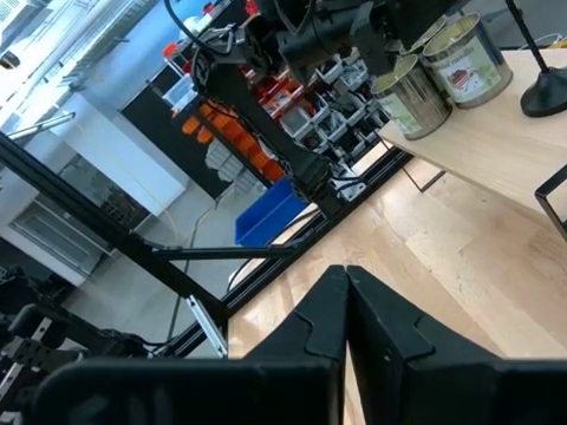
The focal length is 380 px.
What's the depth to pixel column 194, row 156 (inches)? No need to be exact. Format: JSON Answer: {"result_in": 184}
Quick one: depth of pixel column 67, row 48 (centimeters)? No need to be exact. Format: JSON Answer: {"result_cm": 435}
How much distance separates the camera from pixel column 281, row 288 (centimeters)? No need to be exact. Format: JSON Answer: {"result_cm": 82}
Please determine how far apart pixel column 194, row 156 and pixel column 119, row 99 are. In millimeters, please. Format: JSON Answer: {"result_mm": 1211}
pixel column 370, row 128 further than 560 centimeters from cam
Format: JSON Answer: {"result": false}
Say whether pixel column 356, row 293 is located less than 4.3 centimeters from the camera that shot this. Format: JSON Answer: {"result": false}
